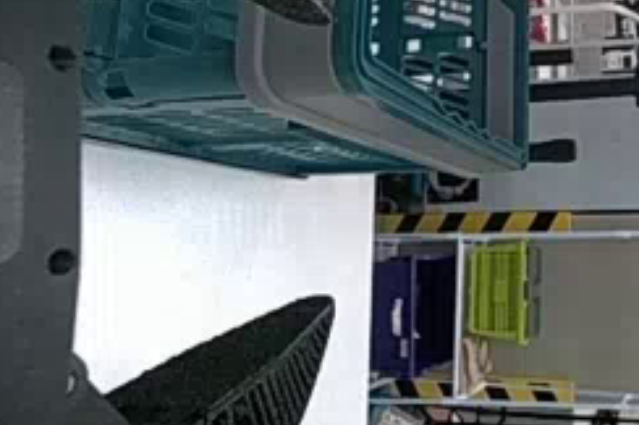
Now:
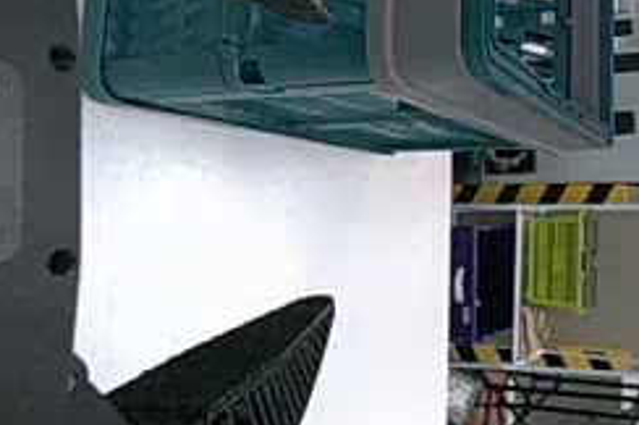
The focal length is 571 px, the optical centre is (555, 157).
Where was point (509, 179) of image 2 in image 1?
[452, 208]
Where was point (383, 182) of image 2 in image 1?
[296, 206]
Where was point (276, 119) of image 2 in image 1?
[167, 139]
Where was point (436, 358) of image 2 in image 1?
[353, 390]
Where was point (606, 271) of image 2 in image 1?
[549, 300]
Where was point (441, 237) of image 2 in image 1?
[361, 264]
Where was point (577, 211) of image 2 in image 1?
[519, 239]
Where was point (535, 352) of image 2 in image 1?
[477, 386]
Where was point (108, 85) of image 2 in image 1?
out of view
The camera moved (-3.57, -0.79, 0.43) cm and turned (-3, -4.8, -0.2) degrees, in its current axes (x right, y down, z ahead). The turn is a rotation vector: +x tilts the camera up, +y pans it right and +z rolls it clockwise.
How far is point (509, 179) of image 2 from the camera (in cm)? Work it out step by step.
Same point in image 1: (452, 208)
Lens distortion: small
Without the rotation = (452, 208) rotated by (3, 4.8, 0.2) degrees = (501, 177)
Parallax in x = 501 - 509 = -8 px, too small to triangulate
Depth ≈ 241.5 cm
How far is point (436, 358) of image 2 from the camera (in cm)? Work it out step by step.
Same point in image 1: (353, 390)
Lens distortion: small
Without the rotation = (353, 390) rotated by (3, 4.8, 0.2) degrees = (408, 350)
Parallax in x = 408 - 436 = -28 px
Pixels from centre = 408 - 555 = -147 px
Depth = (focal length · move right - pixels from centre · move ahead) / parallax = (571 · (-3.57) - (-147) · 0.43) / (-28) = (-2038.47 - (-63.21)) / (-28) = -1975.26 / (-28) = 70.5 cm
